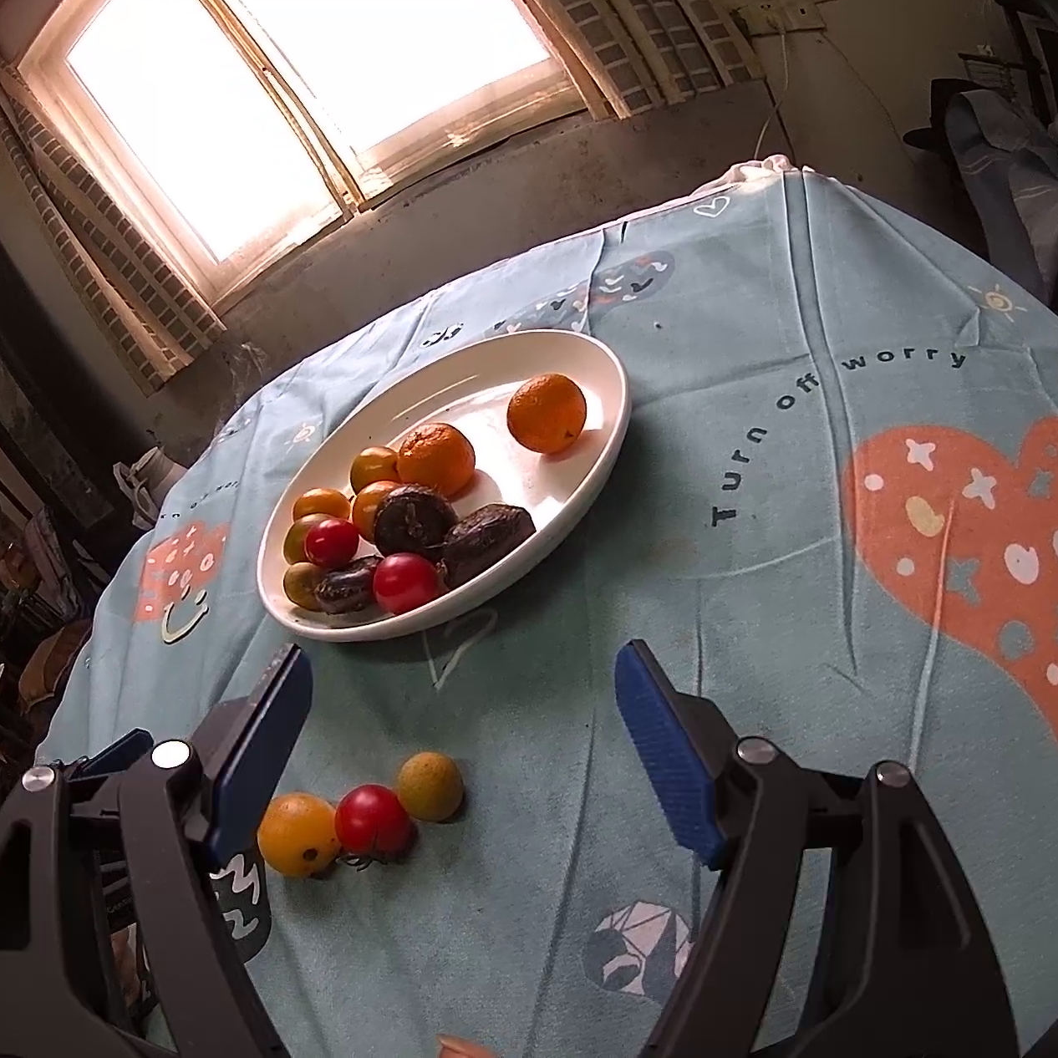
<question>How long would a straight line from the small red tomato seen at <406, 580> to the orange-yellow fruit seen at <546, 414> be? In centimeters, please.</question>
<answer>11.0 cm.</answer>
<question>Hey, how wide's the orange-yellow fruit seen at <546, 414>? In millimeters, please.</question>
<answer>44 mm.</answer>
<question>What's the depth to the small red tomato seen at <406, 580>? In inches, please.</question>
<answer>9.2 in.</answer>
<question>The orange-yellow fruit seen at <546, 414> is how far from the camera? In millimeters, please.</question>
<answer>261 mm.</answer>
